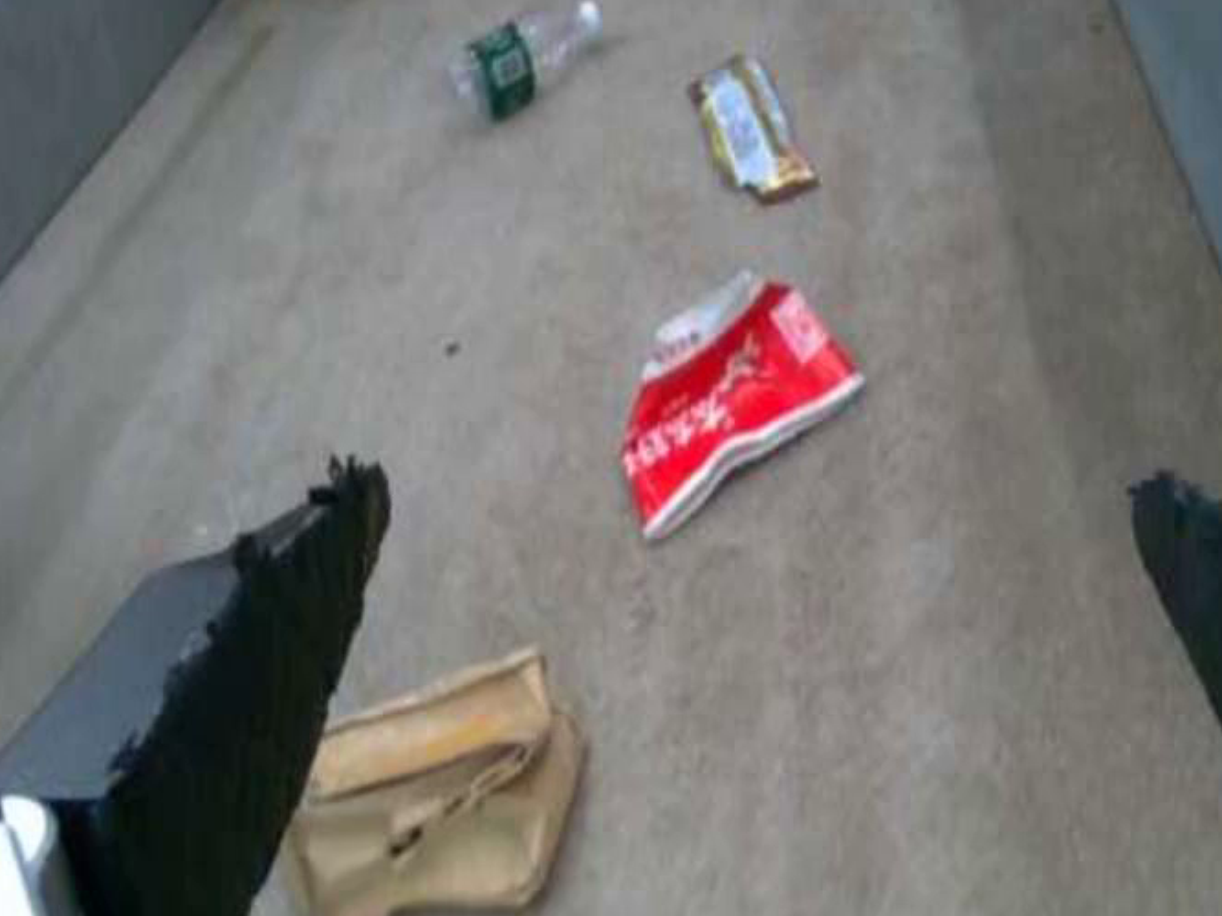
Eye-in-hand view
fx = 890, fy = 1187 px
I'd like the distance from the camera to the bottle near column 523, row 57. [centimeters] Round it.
From the lens, the bottle near column 523, row 57 is about 94cm away.
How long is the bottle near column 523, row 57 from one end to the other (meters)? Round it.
Measured end to end, the bottle near column 523, row 57 is approximately 0.17m.
